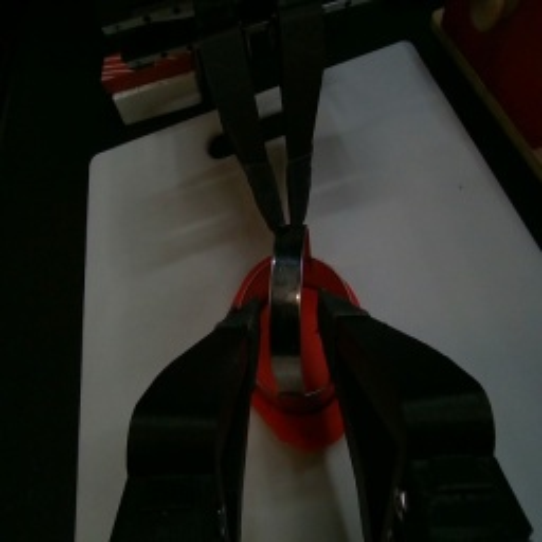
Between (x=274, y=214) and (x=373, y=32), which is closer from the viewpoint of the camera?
(x=274, y=214)

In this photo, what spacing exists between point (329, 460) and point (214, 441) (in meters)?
0.113

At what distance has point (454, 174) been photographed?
22.5 cm

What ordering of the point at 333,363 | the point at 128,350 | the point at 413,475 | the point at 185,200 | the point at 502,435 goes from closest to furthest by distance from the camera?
the point at 413,475, the point at 333,363, the point at 502,435, the point at 128,350, the point at 185,200

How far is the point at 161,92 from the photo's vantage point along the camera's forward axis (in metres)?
0.285

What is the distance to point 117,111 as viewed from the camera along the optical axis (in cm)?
31.0

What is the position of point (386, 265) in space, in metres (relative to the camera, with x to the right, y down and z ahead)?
(0.073, -0.003, 0.205)

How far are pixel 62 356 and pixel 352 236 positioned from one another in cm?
19.7

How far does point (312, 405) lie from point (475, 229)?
136 mm

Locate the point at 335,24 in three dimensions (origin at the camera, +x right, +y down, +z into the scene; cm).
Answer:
(6.4, -17.8, 31.6)

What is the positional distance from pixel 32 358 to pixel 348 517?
0.205 metres

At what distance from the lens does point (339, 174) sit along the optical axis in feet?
0.788

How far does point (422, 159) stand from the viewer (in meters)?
0.235

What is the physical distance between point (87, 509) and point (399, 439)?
0.563ft

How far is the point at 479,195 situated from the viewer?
0.707 feet

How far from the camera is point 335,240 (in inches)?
8.57

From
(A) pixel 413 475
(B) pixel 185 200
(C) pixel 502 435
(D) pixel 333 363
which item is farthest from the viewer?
(B) pixel 185 200

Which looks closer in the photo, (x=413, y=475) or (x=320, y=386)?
(x=413, y=475)

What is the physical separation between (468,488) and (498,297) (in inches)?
6.01

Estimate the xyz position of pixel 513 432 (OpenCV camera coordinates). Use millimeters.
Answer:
(118, 58, 159)

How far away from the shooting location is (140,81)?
281mm

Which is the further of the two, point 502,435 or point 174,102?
point 174,102

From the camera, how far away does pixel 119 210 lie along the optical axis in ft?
0.843
